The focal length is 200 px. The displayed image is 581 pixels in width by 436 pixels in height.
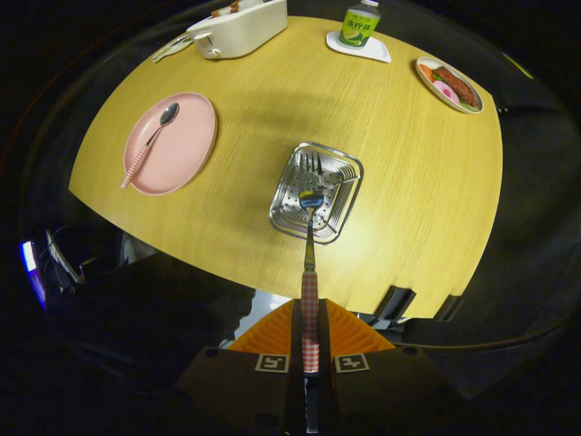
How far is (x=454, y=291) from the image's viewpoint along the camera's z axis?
0.29 metres

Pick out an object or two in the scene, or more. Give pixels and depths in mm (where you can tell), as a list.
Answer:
- green bottle (361, 23)
- fork (310, 241)
- white toaster (241, 27)
- square wire cutlery holder (343, 175)
- spoon (153, 136)
- pink plate (186, 145): 283 mm

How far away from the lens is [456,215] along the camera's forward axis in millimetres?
272

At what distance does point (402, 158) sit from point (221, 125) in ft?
1.00

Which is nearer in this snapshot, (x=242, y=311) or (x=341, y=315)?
(x=341, y=315)

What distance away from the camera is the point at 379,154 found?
27.4cm

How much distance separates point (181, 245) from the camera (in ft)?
1.01

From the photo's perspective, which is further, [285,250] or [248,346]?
[285,250]

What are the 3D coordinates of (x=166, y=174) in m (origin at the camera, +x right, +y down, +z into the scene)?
(-0.219, -0.088, 0.291)

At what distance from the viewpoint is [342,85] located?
265 millimetres

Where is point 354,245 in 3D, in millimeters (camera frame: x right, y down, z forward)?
(99, 48, 291)

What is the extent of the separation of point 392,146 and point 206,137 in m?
0.30

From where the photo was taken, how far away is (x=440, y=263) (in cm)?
28.4

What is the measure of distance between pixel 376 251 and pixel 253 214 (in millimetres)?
203

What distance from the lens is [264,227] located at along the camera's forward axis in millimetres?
297

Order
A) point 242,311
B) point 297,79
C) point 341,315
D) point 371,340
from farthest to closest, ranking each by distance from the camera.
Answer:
point 242,311 > point 297,79 > point 341,315 > point 371,340

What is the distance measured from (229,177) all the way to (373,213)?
0.23 meters

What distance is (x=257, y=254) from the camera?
0.30 m
